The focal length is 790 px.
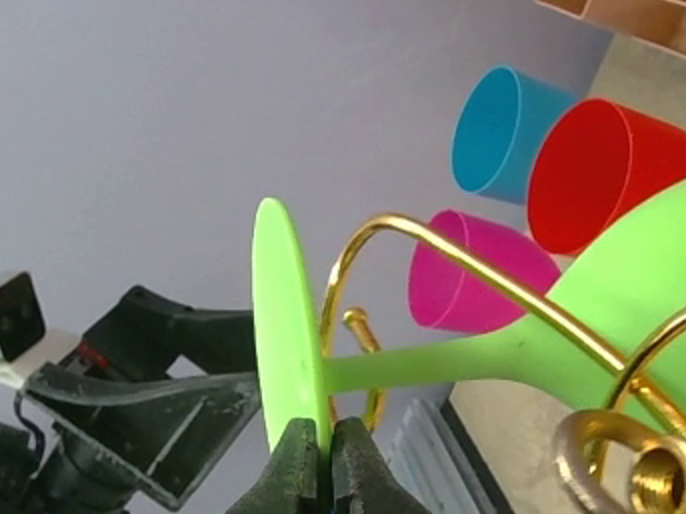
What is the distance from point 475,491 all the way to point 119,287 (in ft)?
1.285

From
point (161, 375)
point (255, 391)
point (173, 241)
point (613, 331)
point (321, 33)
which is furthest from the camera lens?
point (173, 241)

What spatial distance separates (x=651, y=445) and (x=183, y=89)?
2.068 ft

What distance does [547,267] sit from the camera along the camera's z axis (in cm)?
54.0

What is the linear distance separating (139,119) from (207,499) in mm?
428

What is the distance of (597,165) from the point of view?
0.455 metres

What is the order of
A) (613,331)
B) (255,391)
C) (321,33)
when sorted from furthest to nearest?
(321,33) → (255,391) → (613,331)

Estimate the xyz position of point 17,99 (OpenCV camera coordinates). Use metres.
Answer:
(-0.267, -0.128, 0.655)

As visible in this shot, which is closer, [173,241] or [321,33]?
[321,33]

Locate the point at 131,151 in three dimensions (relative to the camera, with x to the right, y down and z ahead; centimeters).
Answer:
(-18.4, -9.1, 69.3)

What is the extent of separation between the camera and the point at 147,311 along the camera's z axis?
1.544 feet

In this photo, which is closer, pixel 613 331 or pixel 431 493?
pixel 613 331

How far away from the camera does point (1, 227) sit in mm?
693

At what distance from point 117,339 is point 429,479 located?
1.515 feet

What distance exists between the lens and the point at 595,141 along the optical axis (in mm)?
444

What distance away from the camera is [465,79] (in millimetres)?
733

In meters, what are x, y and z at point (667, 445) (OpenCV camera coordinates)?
(0.040, 0.023, 0.096)

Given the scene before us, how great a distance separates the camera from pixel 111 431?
1.281ft

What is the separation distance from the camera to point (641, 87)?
25.35 inches

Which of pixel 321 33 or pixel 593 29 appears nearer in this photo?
pixel 321 33

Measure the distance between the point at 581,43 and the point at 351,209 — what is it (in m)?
0.258

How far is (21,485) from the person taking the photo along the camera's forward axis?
1.473ft
